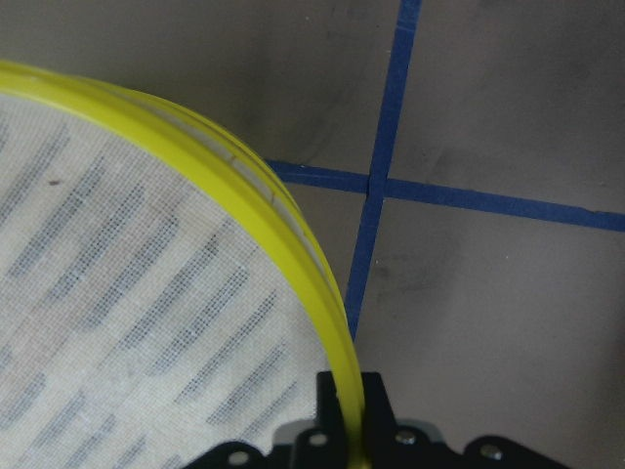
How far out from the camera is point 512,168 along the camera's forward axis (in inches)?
9.40

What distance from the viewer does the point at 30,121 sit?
0.149 metres

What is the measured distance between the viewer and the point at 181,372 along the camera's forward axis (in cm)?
18.9

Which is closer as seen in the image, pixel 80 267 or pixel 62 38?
pixel 80 267

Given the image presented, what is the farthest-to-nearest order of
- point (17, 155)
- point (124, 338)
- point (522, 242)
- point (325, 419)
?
point (522, 242), point (124, 338), point (17, 155), point (325, 419)

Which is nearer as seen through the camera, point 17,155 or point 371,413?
point 371,413

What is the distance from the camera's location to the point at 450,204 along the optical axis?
242 millimetres

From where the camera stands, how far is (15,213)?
16.6 cm

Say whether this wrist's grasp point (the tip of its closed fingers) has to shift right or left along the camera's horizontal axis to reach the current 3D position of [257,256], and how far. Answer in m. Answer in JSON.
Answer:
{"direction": "left", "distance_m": 0.033}

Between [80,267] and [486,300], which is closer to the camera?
[80,267]

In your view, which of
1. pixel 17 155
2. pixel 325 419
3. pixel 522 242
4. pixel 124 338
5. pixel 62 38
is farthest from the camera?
pixel 522 242

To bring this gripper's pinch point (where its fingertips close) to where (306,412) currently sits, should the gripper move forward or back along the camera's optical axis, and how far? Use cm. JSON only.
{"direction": "forward", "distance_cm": 2.0}

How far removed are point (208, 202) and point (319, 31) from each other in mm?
111

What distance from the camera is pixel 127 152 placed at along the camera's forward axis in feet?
0.506

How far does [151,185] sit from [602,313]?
0.845 feet

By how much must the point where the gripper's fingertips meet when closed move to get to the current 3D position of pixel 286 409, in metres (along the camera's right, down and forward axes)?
(-0.024, 0.012, 0.024)

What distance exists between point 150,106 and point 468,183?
6.54 inches

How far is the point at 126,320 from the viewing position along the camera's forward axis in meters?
0.184

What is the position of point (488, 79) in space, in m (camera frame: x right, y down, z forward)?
(0.085, -0.076, 0.226)

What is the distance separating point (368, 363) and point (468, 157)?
0.129m

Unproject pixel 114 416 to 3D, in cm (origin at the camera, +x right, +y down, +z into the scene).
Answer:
(-8.9, 8.1, 19.6)

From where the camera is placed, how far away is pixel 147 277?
0.578 feet

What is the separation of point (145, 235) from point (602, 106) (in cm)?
23.1

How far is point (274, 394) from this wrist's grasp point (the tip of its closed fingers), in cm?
3.8

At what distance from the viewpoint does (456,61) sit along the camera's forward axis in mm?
223

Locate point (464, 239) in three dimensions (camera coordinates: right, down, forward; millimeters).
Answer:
(80, 5, 248)

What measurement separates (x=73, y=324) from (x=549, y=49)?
0.834 feet
